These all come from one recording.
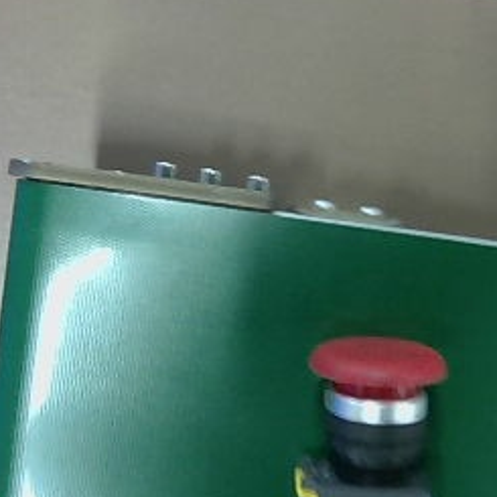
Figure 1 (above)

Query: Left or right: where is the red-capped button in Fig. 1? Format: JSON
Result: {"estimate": "right"}
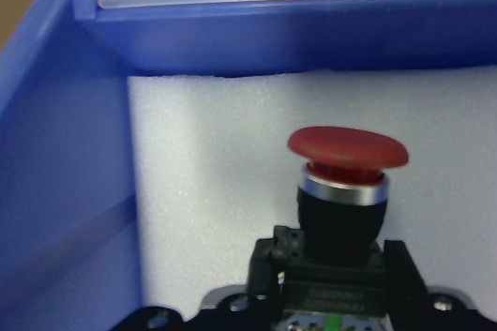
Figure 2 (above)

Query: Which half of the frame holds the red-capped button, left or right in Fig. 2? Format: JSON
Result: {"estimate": "right"}
